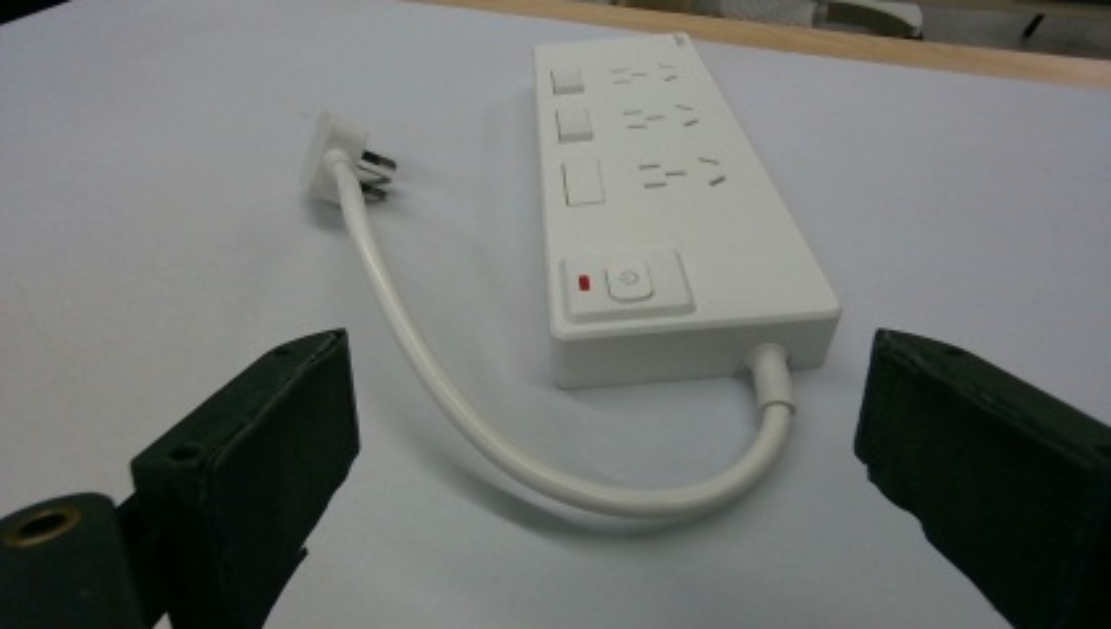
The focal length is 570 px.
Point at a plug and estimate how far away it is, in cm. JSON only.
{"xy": [341, 137], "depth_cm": 23.4}
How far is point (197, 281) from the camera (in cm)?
22.9
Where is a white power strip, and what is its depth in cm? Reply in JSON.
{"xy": [687, 281], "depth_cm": 17.6}
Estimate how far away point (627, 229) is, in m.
0.20
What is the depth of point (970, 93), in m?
0.29
